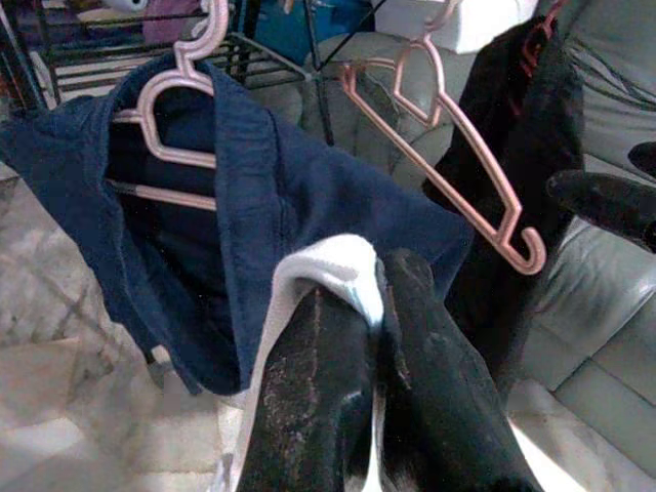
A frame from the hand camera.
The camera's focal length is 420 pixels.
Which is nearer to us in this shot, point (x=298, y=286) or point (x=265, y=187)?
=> point (x=298, y=286)
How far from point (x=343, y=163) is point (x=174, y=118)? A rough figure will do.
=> 12 centimetres
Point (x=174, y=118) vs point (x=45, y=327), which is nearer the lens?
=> point (x=174, y=118)
